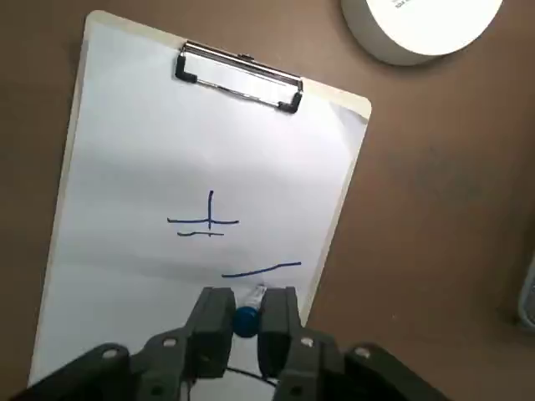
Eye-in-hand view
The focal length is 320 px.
<question>Would the blue pen at [246, 322] need a longer hook than the longer blue stroke at [262, 271] to pull it in to the camera?</question>
<answer>no</answer>
<question>If the two were slid sideways, each keeping its distance from the camera, until they overlapped in the picture, which of the blue pen at [246, 322] or the longer blue stroke at [262, 271] would be partly hidden?</question>
<answer>the longer blue stroke</answer>
